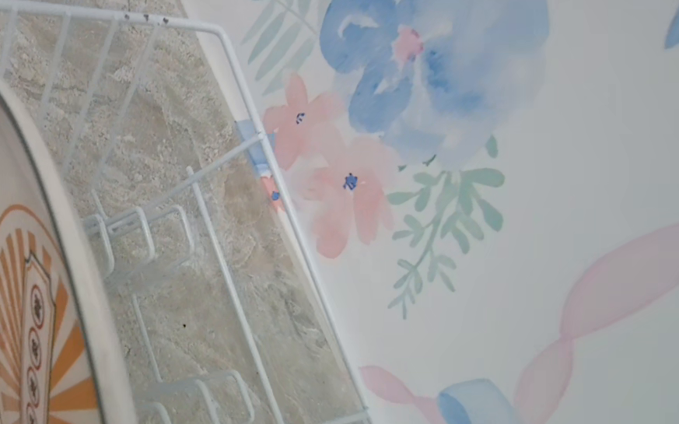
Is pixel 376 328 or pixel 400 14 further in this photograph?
pixel 376 328

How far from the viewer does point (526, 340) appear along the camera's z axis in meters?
0.433

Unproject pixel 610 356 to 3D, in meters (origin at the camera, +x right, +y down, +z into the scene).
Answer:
(0.163, 0.091, 0.414)

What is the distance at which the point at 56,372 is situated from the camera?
0.103 meters

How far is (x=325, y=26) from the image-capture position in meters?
0.455

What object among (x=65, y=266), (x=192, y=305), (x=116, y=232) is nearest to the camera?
(x=65, y=266)

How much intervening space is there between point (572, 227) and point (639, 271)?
0.135 ft

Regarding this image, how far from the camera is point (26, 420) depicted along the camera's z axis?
0.118m

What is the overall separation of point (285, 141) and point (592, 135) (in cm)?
21.0

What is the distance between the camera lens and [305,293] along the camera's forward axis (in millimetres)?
457

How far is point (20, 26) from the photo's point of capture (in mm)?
320

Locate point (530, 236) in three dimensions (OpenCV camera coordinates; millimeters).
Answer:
(118, 19, 422)

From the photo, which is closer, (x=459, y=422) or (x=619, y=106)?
(x=619, y=106)

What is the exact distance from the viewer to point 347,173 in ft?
1.533

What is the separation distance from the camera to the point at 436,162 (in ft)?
1.437

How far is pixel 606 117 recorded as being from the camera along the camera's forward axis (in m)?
0.396

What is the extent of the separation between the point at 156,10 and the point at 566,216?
337 millimetres

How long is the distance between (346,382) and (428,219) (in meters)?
0.139

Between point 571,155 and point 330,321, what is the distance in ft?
0.632

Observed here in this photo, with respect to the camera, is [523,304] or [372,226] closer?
[523,304]

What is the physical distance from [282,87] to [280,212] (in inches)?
4.07

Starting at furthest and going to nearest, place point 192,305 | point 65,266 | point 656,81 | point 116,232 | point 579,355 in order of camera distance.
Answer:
point 579,355 → point 656,81 → point 192,305 → point 116,232 → point 65,266

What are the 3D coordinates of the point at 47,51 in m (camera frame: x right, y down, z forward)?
(-0.196, -0.107, 0.330)
